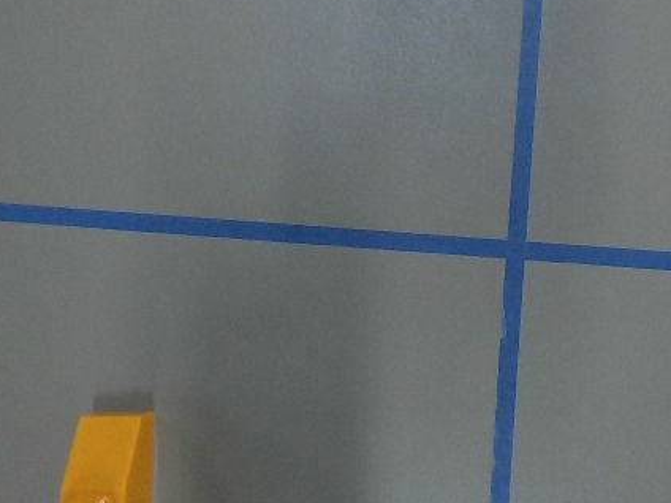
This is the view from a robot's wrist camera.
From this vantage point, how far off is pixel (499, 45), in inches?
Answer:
That's 15.2 inches.
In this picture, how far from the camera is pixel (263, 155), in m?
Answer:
Estimated at 0.394 meters.
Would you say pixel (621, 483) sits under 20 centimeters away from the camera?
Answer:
no
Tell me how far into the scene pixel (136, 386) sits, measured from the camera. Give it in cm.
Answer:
Maybe 39.0 centimeters.
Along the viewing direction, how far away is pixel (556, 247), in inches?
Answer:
Somewhere near 14.7 inches.
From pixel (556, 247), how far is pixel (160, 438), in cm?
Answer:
About 22.7 centimeters.
